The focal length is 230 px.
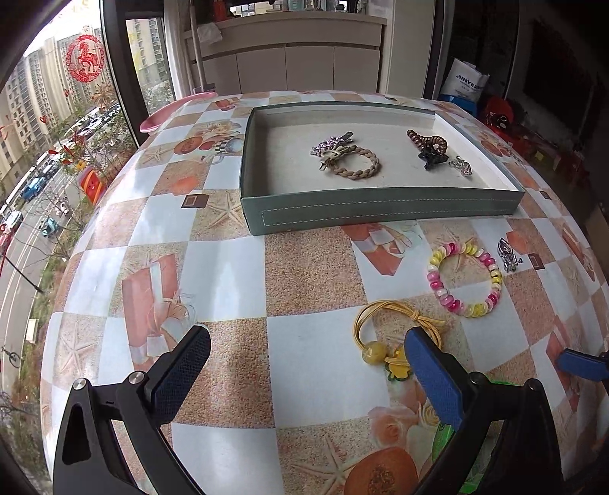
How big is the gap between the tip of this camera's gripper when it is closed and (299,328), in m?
0.008

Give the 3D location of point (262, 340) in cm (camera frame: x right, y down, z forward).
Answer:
(-2.6, 4.7, 12.9)

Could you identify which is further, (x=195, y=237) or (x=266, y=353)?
(x=195, y=237)

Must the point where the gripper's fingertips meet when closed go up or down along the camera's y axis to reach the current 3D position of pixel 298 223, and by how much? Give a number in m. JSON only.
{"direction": "up", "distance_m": 0.062}

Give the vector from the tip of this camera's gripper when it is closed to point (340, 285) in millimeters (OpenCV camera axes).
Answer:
(22, -18, 20)

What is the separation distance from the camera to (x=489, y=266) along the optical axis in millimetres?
150

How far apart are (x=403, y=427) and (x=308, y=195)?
0.153 metres

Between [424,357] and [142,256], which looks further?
[142,256]

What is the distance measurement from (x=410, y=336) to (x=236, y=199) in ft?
0.581

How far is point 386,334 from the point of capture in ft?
0.428

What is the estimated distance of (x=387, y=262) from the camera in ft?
0.527

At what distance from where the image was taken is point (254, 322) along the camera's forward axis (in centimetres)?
13.6

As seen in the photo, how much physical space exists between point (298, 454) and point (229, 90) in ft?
5.321

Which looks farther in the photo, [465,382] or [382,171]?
[382,171]

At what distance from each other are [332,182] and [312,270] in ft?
0.316

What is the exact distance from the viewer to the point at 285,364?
0.121 meters

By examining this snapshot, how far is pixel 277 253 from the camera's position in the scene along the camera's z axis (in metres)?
0.166

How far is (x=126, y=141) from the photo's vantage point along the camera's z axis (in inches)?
30.17

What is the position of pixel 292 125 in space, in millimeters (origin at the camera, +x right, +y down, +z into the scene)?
(-21, -191, 293)

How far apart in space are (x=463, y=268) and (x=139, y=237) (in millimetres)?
274

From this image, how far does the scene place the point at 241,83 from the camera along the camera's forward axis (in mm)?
1099

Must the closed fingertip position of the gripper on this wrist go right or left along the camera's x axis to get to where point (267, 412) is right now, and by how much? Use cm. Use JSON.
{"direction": "left", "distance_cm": 2.1}

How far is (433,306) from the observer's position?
0.140 m

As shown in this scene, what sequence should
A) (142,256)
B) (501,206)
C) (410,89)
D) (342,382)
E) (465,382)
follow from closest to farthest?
1. (465,382)
2. (342,382)
3. (142,256)
4. (501,206)
5. (410,89)

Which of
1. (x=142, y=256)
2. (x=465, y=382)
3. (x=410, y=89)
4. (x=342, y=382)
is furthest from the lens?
(x=410, y=89)

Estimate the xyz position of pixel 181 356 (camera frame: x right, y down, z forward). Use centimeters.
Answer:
(-5.1, 3.9, 8.0)

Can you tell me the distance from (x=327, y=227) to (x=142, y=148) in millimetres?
329
